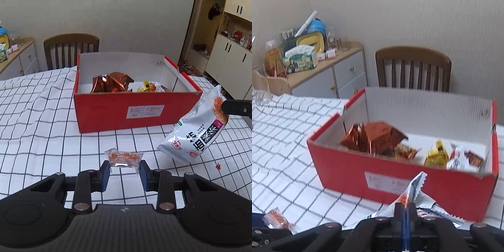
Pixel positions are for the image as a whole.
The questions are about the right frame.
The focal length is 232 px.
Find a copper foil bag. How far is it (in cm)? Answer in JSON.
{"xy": [372, 136], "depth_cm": 35.1}
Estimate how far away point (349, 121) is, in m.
0.447
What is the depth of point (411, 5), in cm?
98.6
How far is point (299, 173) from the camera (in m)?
0.435
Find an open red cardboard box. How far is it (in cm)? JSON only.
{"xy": [354, 168], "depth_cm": 32.8}
